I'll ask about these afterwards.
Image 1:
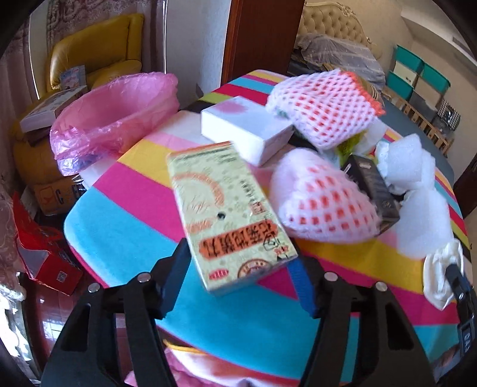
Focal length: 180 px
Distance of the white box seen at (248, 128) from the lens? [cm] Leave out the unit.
17.6

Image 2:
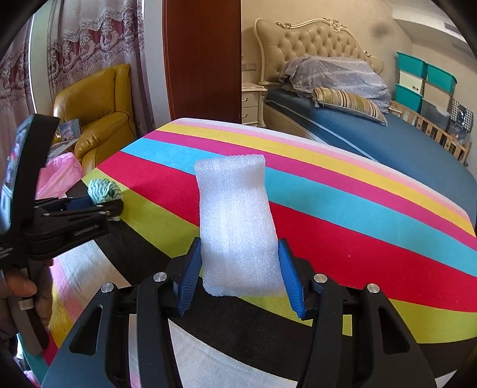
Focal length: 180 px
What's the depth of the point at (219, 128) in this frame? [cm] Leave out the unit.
37.2

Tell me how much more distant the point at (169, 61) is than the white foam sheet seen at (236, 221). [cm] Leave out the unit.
33.1

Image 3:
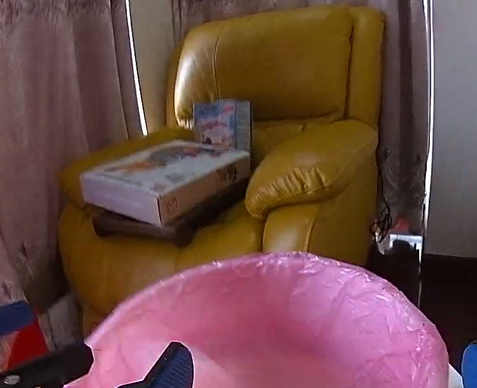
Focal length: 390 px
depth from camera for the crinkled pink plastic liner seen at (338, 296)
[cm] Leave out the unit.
29.3

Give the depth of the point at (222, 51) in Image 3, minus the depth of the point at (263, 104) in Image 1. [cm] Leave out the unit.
107.2

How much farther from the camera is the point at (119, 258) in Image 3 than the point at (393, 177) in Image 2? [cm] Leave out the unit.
70.9

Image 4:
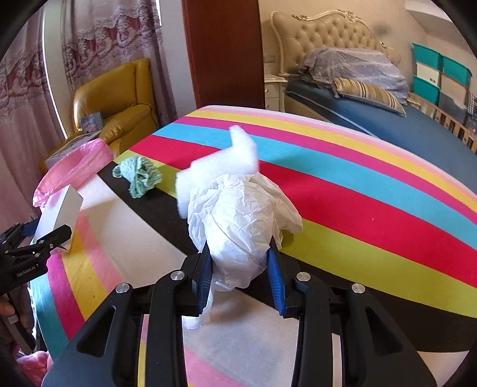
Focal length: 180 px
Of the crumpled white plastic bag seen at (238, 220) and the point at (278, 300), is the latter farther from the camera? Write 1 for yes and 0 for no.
0

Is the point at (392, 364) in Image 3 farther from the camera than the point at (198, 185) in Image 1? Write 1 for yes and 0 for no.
1

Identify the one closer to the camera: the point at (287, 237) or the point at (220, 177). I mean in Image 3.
point at (287, 237)

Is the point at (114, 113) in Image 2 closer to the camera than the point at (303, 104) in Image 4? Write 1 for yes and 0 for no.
1

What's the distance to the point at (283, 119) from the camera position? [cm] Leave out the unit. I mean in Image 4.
34.4

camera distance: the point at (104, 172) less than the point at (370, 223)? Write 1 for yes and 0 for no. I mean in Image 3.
1

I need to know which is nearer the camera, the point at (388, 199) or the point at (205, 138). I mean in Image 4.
point at (388, 199)

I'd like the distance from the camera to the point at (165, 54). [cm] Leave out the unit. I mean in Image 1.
101.8

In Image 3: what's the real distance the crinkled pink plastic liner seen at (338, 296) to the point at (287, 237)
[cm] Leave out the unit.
48.6

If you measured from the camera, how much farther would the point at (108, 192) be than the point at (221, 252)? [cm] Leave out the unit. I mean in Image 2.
6.2

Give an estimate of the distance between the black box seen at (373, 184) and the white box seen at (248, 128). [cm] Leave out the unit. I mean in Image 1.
13.9

